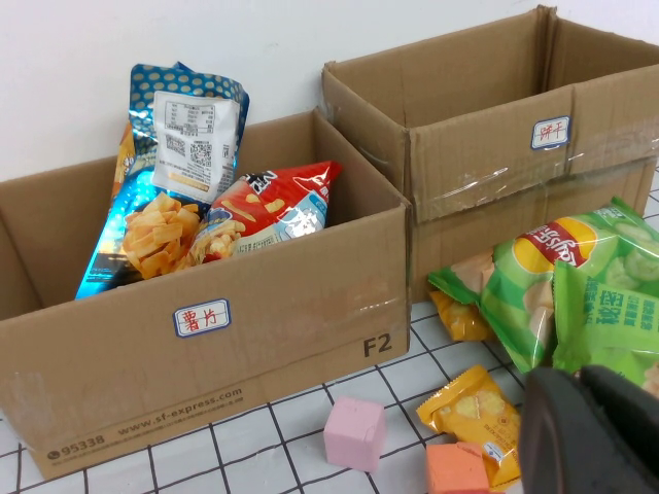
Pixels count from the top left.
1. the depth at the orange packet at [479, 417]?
~17.6 inches
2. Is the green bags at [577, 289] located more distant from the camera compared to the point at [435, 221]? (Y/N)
N
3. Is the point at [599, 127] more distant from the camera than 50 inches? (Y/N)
N
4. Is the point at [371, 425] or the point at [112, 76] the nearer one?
The point at [371, 425]
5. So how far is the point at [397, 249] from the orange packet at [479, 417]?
~5.3 inches
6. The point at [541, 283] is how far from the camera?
~18.6 inches
